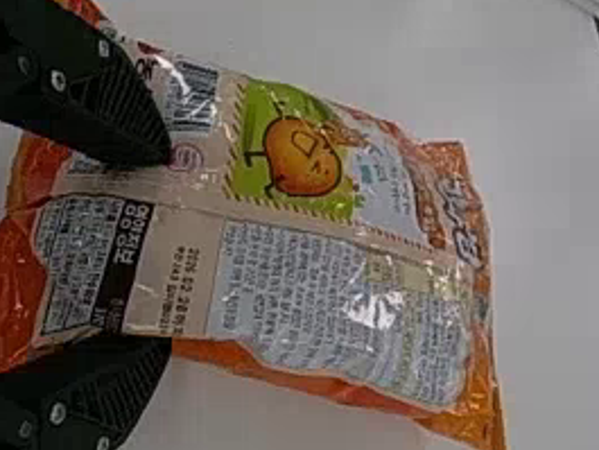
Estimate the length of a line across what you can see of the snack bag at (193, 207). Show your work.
Physical size: about 20.8 cm
Edge pixels: (13, 180), (486, 252)
Size in pixels = sqrt((486 - 13)^2 + (252 - 180)^2) = 478 px
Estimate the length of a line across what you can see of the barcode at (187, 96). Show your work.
Physical size: about 1.7 cm
Edge pixels: (168, 95), (216, 98)
Size in pixels = sqrt((216 - 168)^2 + (98 - 95)^2) = 48 px
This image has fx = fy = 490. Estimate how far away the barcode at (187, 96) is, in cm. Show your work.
Depth = focal length * physical size / size in pixels = 490 * 1.7 / 48 = 17.4 cm
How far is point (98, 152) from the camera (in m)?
0.16
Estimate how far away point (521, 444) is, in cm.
27.0
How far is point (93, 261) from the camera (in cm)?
16.2
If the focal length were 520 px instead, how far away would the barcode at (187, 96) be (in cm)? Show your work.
Depth = focal length * physical size / size in pixels = 520 * 1.7 / 48 = 18.4 cm
